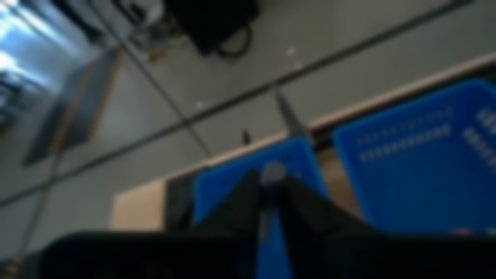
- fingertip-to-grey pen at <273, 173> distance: 21 mm
